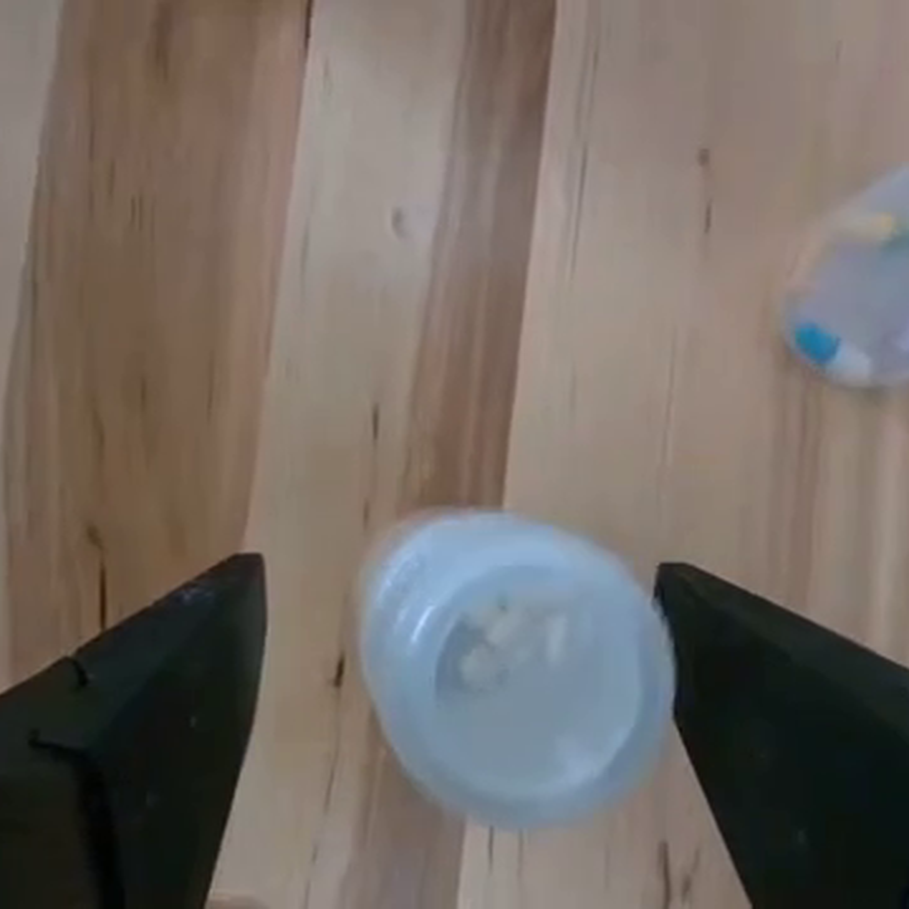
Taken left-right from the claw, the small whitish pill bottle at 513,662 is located 0.2 centimetres right.
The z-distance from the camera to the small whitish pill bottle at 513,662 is 8.4 centimetres.
